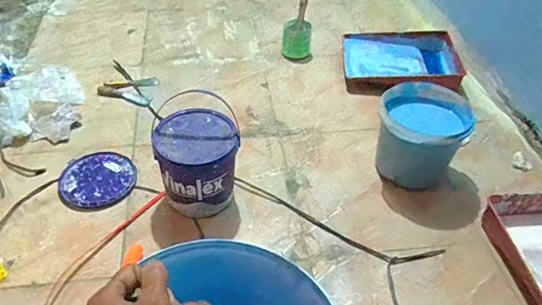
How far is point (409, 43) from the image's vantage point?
1595 mm

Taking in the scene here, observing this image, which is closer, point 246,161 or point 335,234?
point 335,234

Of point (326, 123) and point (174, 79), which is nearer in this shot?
point (326, 123)

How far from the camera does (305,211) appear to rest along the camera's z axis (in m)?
1.104

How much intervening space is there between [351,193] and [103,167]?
0.623 m

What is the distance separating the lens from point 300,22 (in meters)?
1.502

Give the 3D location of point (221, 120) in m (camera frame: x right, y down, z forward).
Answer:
(-0.112, -0.073, 1.025)

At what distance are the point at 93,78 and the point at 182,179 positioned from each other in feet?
2.111

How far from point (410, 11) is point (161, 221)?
1.361 meters

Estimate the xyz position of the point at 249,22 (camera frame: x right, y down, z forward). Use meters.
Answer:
(-0.080, -0.489, 1.713)

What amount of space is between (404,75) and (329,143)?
0.410 metres

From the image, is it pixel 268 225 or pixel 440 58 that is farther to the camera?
pixel 440 58

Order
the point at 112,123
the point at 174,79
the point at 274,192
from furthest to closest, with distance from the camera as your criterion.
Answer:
the point at 174,79
the point at 112,123
the point at 274,192

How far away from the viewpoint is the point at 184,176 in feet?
3.146

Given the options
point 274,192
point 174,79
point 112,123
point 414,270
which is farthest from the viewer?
point 174,79

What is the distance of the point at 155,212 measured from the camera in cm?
103.9

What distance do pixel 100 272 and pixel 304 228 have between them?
1.481 ft

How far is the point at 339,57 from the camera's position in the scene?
1.514 m

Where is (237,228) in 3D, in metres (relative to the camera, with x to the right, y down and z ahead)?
(-0.076, 0.174, 1.056)

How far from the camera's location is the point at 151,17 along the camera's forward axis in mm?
1710

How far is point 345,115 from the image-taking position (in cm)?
132.5

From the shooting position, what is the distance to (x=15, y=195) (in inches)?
42.51

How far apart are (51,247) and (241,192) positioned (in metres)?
0.440
